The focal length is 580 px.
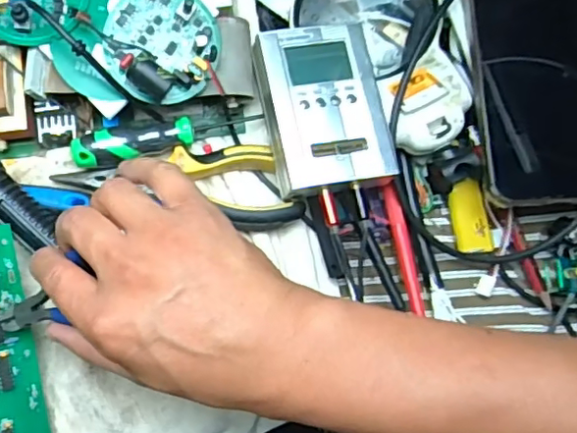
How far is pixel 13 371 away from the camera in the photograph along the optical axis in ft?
1.030

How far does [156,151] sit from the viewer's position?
14.53 inches

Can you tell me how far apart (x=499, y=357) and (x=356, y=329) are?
0.058 m

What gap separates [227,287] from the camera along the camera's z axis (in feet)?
0.855

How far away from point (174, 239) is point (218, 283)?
2.8 centimetres

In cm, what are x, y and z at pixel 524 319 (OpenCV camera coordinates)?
(15.1, 6.9, 42.7)

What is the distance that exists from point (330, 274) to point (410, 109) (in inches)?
4.50

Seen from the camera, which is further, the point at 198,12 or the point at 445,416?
the point at 198,12

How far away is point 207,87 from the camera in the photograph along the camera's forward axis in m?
0.368

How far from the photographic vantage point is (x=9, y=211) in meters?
0.327

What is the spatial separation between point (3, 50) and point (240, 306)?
0.232 metres

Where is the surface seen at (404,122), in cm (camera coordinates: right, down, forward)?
(6.9, -5.8, 39.6)

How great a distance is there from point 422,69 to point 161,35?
169 millimetres

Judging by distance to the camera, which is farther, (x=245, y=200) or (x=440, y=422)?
(x=245, y=200)

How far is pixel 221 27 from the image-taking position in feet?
1.223

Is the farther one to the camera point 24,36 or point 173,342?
point 24,36

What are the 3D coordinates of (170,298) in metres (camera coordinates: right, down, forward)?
(-0.051, 0.036, 0.248)

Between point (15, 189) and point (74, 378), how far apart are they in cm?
12.3

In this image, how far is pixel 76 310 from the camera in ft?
0.827

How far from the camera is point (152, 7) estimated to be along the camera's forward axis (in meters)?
0.356

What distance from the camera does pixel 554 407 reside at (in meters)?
0.255
